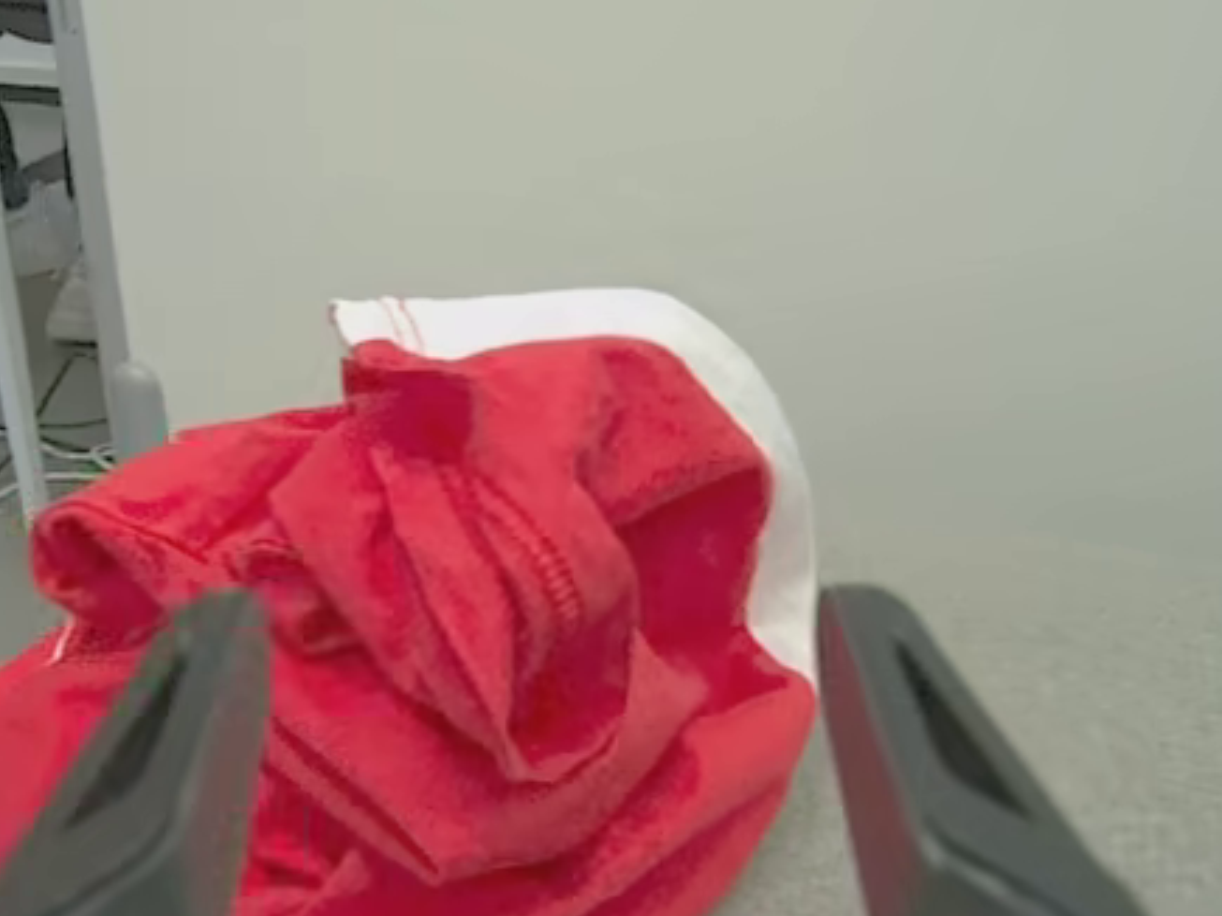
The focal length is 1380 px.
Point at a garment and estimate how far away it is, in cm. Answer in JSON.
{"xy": [518, 529], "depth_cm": 23.6}
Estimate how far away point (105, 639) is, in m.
0.307
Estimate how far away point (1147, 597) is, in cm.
45.1
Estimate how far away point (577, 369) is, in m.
0.269
